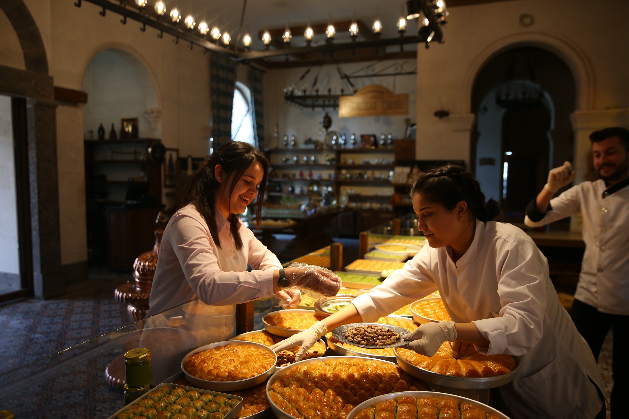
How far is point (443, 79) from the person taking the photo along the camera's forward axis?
7289mm

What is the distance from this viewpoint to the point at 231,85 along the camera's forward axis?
9898mm

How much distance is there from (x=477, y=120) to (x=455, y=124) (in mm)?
5928

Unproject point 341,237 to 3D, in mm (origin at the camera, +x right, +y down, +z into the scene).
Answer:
(741, 776, 11352)

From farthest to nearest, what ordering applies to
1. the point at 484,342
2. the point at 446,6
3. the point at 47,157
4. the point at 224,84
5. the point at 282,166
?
the point at 282,166, the point at 224,84, the point at 446,6, the point at 47,157, the point at 484,342

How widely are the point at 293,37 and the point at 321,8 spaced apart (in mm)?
1660

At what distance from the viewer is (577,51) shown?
6.59 meters

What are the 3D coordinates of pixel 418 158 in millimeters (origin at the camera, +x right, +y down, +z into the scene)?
(1895, -935, 7492)

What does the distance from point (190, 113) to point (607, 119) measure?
7.69 metres

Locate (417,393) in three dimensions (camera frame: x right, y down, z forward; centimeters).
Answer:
(32, 57, 128)

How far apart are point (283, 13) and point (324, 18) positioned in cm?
90

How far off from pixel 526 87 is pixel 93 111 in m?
10.9

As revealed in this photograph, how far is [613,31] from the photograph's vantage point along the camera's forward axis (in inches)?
255

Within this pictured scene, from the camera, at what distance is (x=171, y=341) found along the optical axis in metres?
1.52

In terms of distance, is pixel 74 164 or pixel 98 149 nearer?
pixel 74 164

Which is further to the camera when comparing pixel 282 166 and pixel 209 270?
pixel 282 166

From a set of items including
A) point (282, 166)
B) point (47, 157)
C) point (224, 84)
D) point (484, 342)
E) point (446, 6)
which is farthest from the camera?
point (282, 166)

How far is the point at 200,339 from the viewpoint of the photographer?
1645 mm

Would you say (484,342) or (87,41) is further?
(87,41)

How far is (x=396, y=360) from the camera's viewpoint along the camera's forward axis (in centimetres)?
159

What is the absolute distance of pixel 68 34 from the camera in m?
6.14

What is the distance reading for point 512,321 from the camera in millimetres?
1356

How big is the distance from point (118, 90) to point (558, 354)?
28.2 ft
